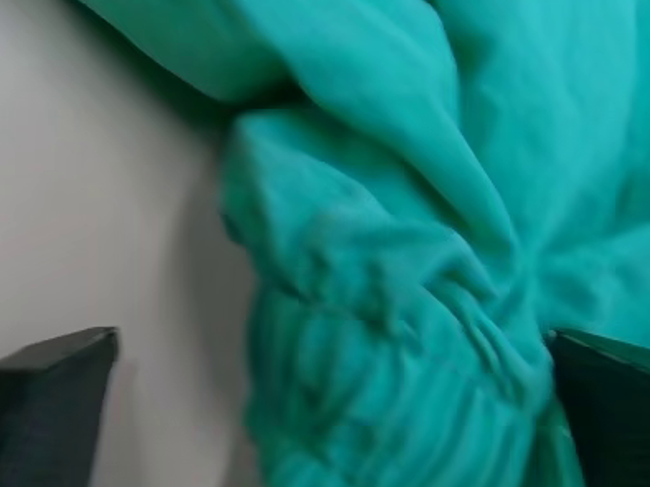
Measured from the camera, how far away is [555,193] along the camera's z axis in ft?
0.360

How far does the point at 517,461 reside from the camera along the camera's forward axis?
0.291ft

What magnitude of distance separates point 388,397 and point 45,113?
0.074 m

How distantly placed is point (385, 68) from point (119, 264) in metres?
0.052

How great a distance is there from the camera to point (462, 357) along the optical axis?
0.291 ft

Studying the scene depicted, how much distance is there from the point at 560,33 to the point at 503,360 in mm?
61

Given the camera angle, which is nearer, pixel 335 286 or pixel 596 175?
pixel 335 286

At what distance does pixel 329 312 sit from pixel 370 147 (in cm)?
2.9

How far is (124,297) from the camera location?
103mm

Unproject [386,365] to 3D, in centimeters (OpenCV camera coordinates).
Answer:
(0.8, 1.6, 8.3)

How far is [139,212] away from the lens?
0.358ft

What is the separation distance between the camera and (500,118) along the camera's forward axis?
0.354 ft

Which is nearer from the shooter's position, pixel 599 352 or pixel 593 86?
pixel 599 352

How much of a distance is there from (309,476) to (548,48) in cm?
8.1

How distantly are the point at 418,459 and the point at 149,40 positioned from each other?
0.251 feet

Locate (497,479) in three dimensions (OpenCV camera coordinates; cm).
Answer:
(2.4, 3.3, 8.8)

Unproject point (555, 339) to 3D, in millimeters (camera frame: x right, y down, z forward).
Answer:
(30, 13, 85)

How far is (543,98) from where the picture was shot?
0.111 m

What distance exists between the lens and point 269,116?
0.101m

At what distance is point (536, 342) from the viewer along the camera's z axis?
0.098 meters

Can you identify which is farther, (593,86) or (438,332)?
(593,86)
